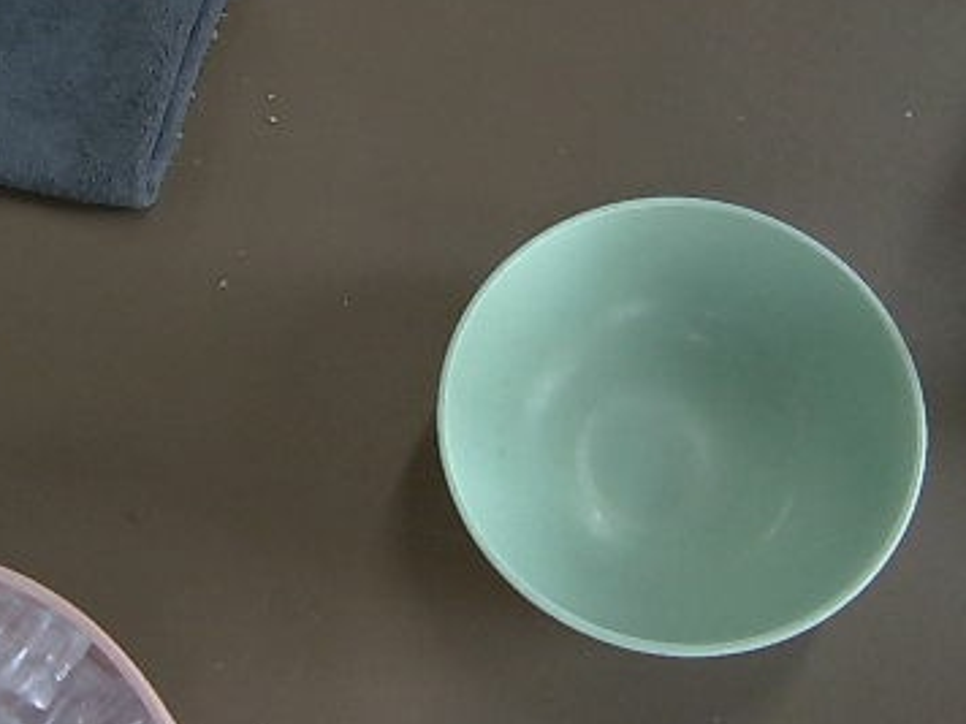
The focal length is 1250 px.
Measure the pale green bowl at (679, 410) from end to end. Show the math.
Actual size ≈ 13.3 cm
Edges: (440, 427), (923, 427)
Size in pixels = 923 - 440 = 483 px
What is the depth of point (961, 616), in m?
0.377
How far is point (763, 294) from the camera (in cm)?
38.2
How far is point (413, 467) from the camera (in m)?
0.420
